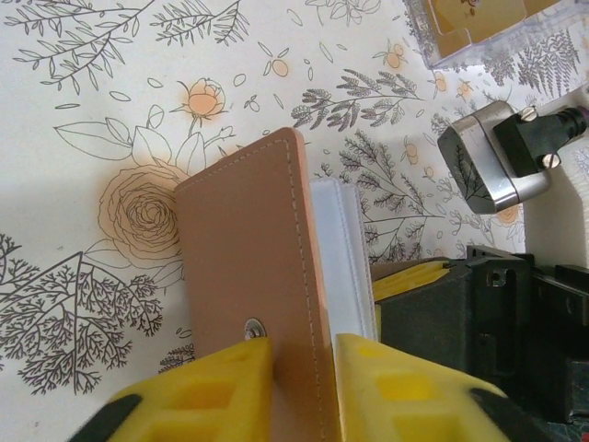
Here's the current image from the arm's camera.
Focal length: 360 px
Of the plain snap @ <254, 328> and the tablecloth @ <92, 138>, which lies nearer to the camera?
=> That's the plain snap.
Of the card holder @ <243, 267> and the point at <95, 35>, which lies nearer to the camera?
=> That's the card holder @ <243, 267>.
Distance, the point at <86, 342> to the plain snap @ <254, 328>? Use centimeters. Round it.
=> It's about 6 cm.
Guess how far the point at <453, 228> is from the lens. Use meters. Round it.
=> Depth: 0.24 m.
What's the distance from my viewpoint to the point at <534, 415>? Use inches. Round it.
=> Its depth is about 5 in.
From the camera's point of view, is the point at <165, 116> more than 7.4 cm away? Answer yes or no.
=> Yes.
